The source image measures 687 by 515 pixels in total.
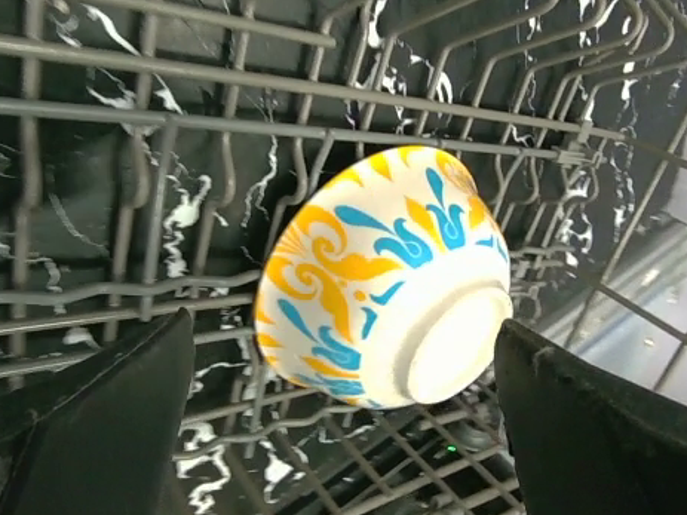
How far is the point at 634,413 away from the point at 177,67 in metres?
0.15

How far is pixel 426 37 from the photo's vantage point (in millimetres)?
224

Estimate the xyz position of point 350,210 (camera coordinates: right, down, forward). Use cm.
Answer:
(0.3, -1.7, 21.0)

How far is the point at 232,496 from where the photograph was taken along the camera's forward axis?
1.001 ft

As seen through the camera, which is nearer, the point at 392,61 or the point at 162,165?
the point at 162,165

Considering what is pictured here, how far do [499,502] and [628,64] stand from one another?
269mm

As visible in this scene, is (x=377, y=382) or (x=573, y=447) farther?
(x=377, y=382)

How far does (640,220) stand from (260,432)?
1.045 ft

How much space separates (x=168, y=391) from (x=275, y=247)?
0.309 feet

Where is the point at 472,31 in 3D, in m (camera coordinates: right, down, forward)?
(0.053, -0.092, 0.235)

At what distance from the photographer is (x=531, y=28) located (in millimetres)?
256

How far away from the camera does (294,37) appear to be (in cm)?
18.9

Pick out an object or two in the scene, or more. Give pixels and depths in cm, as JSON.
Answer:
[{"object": "yellow-and-blue bowl", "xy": [382, 279], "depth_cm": 20.4}]

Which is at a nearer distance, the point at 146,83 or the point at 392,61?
the point at 146,83

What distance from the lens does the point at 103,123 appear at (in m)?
0.17

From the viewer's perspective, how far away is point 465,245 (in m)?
0.21

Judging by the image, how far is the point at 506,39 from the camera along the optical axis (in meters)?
0.25

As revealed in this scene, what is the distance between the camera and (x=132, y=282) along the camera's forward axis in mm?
205
